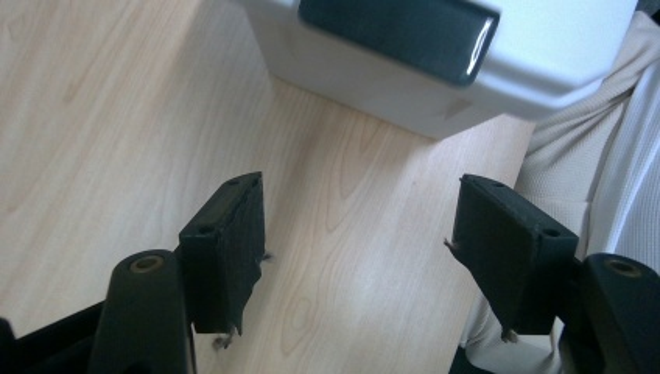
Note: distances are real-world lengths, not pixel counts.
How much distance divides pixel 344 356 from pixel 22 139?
0.968ft

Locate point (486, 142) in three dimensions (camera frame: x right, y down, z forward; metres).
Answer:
(0.125, -0.036, 0.270)

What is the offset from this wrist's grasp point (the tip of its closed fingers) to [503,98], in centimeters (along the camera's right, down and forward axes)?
(6.4, -4.5, 3.0)

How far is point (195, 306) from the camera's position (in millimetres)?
73

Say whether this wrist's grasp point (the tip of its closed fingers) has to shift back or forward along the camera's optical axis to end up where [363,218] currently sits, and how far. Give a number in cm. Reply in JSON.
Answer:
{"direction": "forward", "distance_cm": 15.0}

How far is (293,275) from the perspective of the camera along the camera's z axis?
258 mm

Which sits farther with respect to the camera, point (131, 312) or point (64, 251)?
point (64, 251)

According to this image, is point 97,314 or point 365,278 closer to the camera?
point 97,314

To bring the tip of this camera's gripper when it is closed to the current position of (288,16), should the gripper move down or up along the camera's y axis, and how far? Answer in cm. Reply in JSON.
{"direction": "up", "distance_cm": 7.7}

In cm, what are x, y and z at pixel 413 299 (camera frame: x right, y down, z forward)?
(6.4, 8.7, 26.0)

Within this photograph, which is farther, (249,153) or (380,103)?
(249,153)

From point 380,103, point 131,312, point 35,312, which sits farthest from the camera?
point 35,312

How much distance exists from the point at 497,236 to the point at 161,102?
26.0 cm

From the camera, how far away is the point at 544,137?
32.2 centimetres

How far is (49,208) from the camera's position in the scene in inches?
9.96

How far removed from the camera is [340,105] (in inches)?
10.55

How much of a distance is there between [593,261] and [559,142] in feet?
0.989

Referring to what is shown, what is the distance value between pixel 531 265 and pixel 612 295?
1.5cm

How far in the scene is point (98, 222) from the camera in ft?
0.834

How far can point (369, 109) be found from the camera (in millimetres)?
250

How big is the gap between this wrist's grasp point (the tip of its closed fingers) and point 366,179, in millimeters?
153

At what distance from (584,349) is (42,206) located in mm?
326

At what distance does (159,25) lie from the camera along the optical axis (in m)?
0.265

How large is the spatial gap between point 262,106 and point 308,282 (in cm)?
14.1

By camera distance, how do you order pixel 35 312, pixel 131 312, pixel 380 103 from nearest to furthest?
pixel 131 312
pixel 380 103
pixel 35 312

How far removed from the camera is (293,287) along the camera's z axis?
25.8cm

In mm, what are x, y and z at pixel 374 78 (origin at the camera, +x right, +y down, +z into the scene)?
(25, -62, 191)
